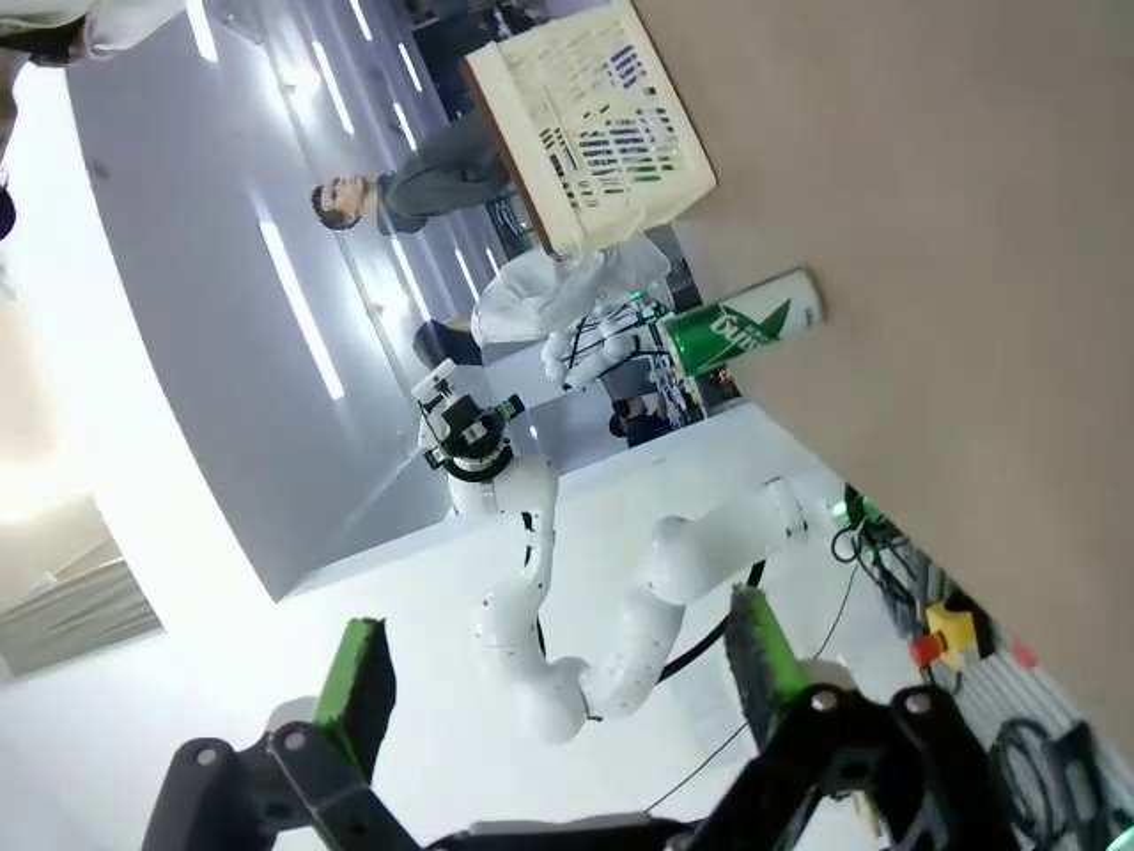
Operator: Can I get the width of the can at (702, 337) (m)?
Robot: approximately 0.047 meters
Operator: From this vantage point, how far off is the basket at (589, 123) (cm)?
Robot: approximately 62.6 centimeters
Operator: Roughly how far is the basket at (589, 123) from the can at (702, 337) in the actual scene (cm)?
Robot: approximately 29.7 centimeters
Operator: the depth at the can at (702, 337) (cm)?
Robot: approximately 50.7 centimeters
